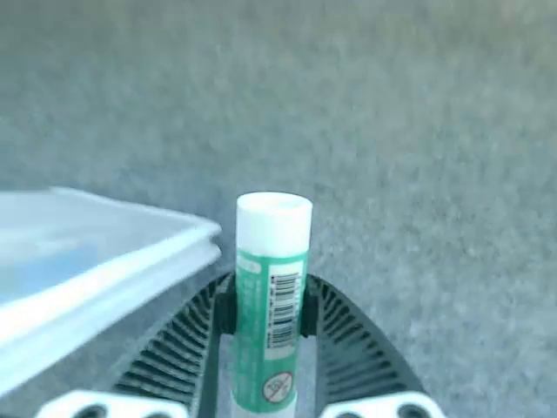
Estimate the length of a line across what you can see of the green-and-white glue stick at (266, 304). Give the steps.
Physical size ≈ 1.9 cm
Edges: (238, 304), (300, 306)
Size in pixels = √((300 - 238)² + (306 - 304)²) = 62 px
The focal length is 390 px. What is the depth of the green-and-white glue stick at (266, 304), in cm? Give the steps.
Distance = focal length · physical size / size in pixels = 390 · 1.9 / 62 = 12.0 cm
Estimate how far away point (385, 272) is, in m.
0.230
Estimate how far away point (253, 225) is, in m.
0.113
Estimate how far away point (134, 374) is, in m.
0.084
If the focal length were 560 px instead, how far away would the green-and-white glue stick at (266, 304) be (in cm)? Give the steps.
Distance = focal length · physical size / size in pixels = 560 · 1.9 / 62 = 17.2 cm
